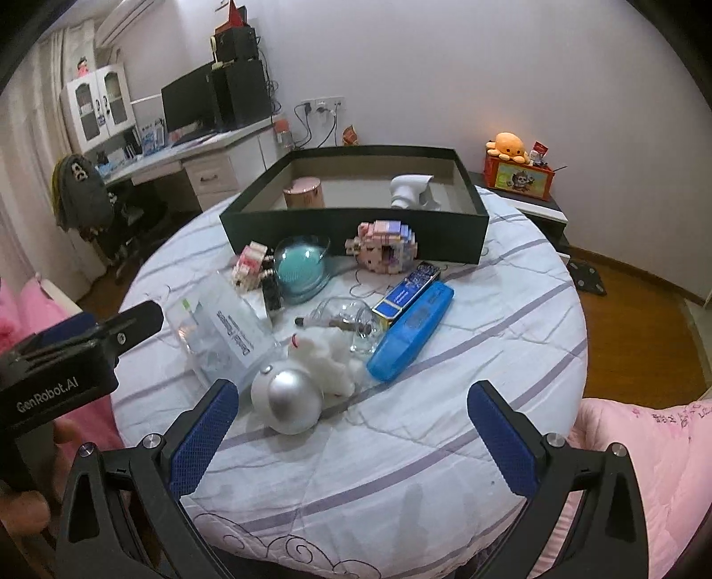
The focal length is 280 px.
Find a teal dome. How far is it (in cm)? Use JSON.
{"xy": [300, 269], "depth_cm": 23.5}
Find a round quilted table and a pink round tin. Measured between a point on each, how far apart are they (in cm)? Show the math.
Round quilted table: at (489, 356), depth ≈ 18.1 cm
Pink round tin: at (304, 192), depth ≈ 28.1 cm
Gap across the image ≈ 22.2 cm
Depth gap = 28.1 - 18.1 = 10.0 cm
Distance = sqrt(gap across the image^2 + depth gap^2) = sqrt(22.2^2 + 10.0^2) = 24.3 cm
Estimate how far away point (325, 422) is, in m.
0.16
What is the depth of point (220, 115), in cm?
98.2
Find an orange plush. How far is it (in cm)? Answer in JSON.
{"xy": [507, 145], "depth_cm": 89.4}
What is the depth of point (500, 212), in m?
0.32
